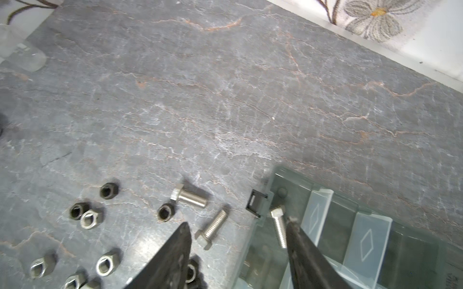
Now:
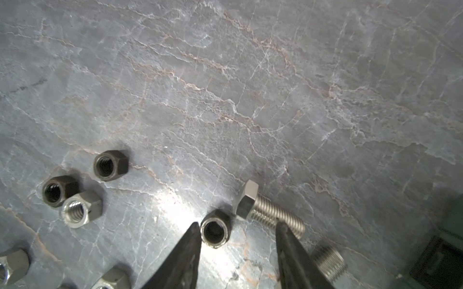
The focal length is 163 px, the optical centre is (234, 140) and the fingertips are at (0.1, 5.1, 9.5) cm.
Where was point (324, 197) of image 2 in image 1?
[218, 186]
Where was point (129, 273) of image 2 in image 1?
[118, 252]
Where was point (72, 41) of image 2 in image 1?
[87, 130]
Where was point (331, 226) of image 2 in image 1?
[223, 199]
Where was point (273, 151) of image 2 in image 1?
[192, 168]
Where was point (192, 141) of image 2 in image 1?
[152, 170]
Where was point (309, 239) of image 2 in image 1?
[214, 209]
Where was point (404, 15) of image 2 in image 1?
[242, 100]
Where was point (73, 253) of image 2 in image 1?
[84, 249]
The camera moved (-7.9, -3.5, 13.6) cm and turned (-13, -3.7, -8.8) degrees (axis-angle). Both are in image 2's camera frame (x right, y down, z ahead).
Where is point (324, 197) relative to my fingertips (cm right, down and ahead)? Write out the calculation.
Same point in image 1: (218, 186)
Lens distortion: small
With the camera's turn undone = (218, 186) rotated by (13, 3.7, 8.8) degrees = (225, 146)
Disparity in x = 225 - 324 = -99 px
Pixels from centre = 225 - 234 = -9 px
Depth = (focal length * move right - pixels from centre * move ahead) / disparity = (163 * (-7.9) - (-9) * 13.6) / (-99) = (-1287.7 - (-122.4)) / (-99) = -1165.3 / (-99) = 11.8 cm
Right of the camera ~ 6.5 cm
Down from the camera ~ 3.9 cm
Offset = (right, down, depth) - fingertips = (6.5, 3.9, 11.8) - (0.1, 5.1, 9.5) = (6.4, -1.2, 2.3) cm
Between the fingers? no
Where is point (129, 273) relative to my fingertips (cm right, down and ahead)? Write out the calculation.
Same point in image 1: (118, 252)
Lens distortion: small
With the camera's turn undone = (118, 252) rotated by (13, 3.7, 8.8) degrees = (133, 186)
Disparity in y = 186 - 273 = -87 px
Pixels from centre = 186 - 140 = 46 px
Depth = (focal length * move down - pixels from centre * move ahead) / disparity = (163 * (-3.5) - 46 * 13.6) / (-87) = (-570.5 - 625.6) / (-87) = -1196.1 / (-87) = 13.7 cm
Right of the camera ~ -8.9 cm
Down from the camera ~ 10.4 cm
Offset = (right, down, depth) - fingertips = (-8.9, 10.4, 13.7) - (0.1, 5.1, 9.5) = (-9.0, 5.3, 4.2) cm
Between the fingers? no
